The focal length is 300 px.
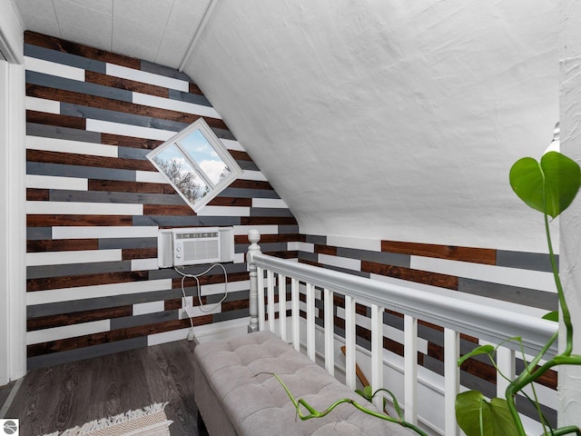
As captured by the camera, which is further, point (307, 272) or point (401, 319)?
point (401, 319)

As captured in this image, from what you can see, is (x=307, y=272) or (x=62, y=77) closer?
(x=307, y=272)

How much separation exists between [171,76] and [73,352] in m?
2.52

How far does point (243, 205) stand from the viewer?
10.6ft

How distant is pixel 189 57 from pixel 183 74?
0.98ft

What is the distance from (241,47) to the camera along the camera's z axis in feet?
7.08

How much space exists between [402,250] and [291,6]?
180cm

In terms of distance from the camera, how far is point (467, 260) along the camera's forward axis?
1.95 m

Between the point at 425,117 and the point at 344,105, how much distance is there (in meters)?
0.51

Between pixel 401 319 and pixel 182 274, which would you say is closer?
pixel 401 319

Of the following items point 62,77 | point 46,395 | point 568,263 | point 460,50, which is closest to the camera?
point 568,263

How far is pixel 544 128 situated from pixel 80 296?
3185 mm

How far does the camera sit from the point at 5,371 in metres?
2.08

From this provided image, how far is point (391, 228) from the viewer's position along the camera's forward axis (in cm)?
243

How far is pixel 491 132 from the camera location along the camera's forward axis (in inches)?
56.4

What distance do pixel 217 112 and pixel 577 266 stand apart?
308 centimetres

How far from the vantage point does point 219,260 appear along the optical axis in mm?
3029

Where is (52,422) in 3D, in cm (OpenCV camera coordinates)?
(-135, 116, 172)

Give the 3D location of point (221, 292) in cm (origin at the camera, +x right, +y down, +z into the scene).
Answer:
(-69, 76, 307)

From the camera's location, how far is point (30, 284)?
7.50 ft

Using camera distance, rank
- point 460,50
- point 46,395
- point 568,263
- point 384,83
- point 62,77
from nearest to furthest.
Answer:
point 568,263
point 460,50
point 384,83
point 46,395
point 62,77

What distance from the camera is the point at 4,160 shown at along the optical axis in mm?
2045

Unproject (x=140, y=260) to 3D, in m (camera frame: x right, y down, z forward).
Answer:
(-1.33, 0.37, 2.68)
